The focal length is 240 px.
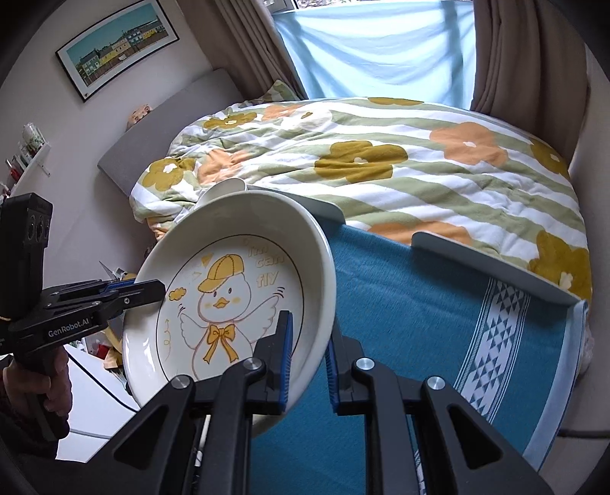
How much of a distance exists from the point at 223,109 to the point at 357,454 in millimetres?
1797

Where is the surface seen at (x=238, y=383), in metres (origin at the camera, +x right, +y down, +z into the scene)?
(-0.022, 0.041, 0.067)

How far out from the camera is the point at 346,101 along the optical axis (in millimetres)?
923

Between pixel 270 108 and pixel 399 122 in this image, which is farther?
pixel 270 108

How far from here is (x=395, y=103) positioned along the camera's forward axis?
82.1cm

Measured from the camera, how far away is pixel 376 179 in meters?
0.636

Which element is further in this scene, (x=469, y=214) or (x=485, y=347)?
(x=469, y=214)

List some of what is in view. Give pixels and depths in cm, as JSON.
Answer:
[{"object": "flowered striped quilt", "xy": [381, 160], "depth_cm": 68.1}, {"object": "blue cloth", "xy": [419, 324], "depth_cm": 23.8}, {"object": "duck plate", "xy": [229, 297], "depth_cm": 15.9}]

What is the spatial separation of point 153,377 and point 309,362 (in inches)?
5.21

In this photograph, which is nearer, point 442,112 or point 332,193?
point 332,193

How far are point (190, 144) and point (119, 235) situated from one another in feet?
2.314

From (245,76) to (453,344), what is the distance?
1852 millimetres

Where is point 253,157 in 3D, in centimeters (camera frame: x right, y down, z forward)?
(-22.8, -44.4, 93.9)

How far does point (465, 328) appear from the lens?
21.5cm

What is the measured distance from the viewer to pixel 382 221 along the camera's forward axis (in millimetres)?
540

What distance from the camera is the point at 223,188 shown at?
42.9cm

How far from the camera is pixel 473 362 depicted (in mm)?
191

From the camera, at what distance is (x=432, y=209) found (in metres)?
0.523
